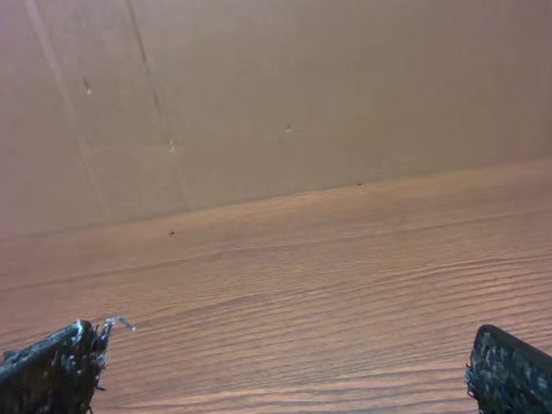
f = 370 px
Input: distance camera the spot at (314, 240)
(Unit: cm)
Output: 49.2 centimeters.
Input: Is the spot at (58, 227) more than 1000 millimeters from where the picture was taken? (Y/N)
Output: N.
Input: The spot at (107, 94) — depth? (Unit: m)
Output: 0.580 meters.
